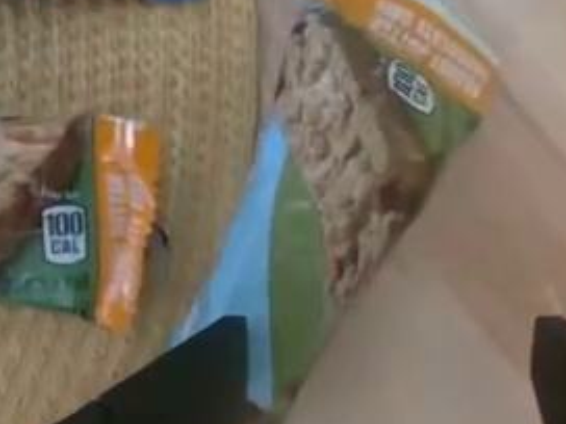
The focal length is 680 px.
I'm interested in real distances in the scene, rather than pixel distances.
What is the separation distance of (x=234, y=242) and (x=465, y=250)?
47 millimetres

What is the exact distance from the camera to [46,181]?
0.381ft

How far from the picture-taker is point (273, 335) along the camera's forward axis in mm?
106

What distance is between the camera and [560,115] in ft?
0.420

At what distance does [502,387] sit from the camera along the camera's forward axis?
0.428ft

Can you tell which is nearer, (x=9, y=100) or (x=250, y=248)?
(x=250, y=248)

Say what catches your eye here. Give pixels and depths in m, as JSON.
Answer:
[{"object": "orange-ended bar", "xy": [356, 140], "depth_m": 0.109}]

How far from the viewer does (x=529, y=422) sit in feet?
0.427

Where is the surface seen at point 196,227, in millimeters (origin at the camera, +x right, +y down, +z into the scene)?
(-16, 3, 131)

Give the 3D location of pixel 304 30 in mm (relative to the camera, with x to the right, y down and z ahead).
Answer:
(4, -31, 114)

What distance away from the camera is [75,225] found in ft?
0.391

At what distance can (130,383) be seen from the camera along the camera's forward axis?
0.081 metres

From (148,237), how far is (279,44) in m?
0.044

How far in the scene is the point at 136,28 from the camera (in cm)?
13.1

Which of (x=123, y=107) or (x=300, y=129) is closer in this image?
(x=300, y=129)

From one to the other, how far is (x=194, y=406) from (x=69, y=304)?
56 millimetres
